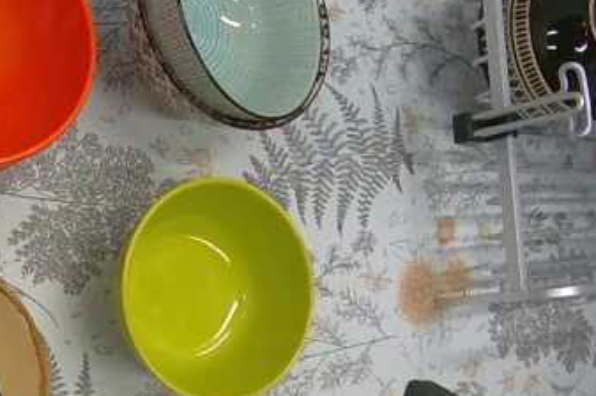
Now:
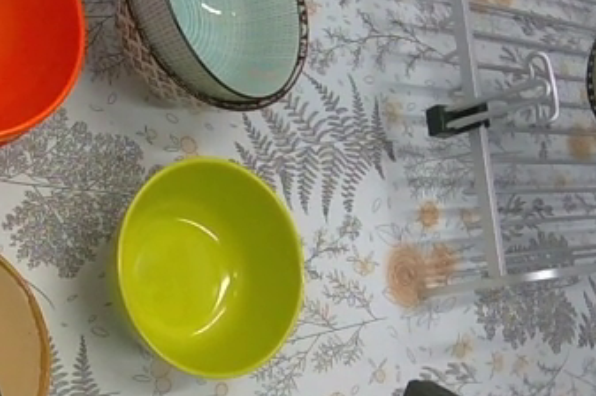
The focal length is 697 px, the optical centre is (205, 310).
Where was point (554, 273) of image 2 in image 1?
[572, 290]
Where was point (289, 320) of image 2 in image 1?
[297, 342]
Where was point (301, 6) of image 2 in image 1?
[323, 19]
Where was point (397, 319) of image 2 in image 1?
[408, 336]
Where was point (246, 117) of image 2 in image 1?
[262, 129]
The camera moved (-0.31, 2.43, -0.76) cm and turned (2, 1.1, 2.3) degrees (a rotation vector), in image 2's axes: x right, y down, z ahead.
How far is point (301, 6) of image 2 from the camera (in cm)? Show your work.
In image 1: (323, 19)
Lens distortion: small
With the camera's turn undone = (323, 19) rotated by (-2, -1.1, -2.3) degrees = (297, 44)
Parallax in y = 44 - 6 = 38 px
Pixels from centre = 44 - 310 = -266 px
Depth = (focal length * move down - pixels from centre * move ahead) / parallax = (697 * 2.43 - (-266) * (-0.76)) / 38 = (1693.71 - 202.16) / 38 = 1491.55 / 38 = 39.3 cm
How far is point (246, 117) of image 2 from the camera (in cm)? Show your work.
In image 1: (262, 129)
Lens distortion: small
With the camera's turn undone = (262, 129) rotated by (-2, -1.1, -2.3) degrees = (241, 153)
Parallax in y = 153 - 117 = 36 px
Pixels from centre = 153 - 310 = -157 px
Depth = (focal length * move down - pixels from centre * move ahead) / parallax = (697 * 2.43 - (-157) * (-0.76)) / 36 = (1693.71 - 119.32) / 36 = 1574.39 / 36 = 43.7 cm
